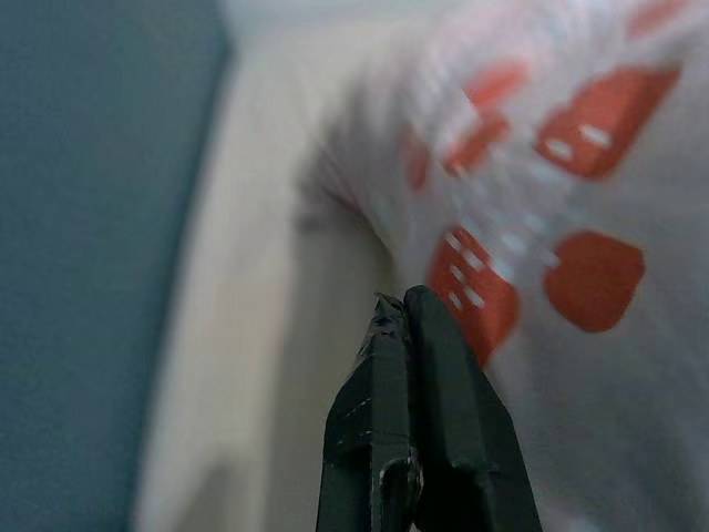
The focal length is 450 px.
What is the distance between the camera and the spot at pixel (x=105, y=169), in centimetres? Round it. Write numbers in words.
twenty-nine centimetres
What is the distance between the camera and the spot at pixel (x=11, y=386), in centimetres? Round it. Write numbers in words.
twenty centimetres
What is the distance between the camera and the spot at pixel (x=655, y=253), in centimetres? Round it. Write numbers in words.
nine centimetres
